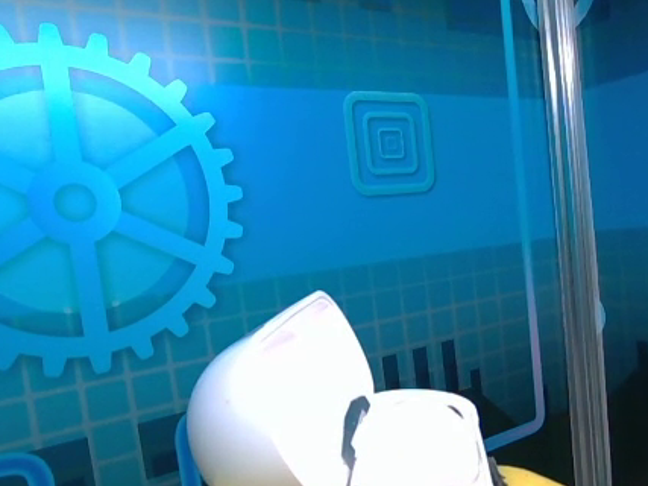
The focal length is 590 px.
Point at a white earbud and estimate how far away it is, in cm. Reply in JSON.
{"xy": [431, 467], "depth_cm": 7.2}
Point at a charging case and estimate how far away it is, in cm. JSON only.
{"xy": [270, 401], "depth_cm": 6.4}
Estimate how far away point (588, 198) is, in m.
0.810
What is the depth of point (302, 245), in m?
0.617
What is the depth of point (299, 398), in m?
0.071
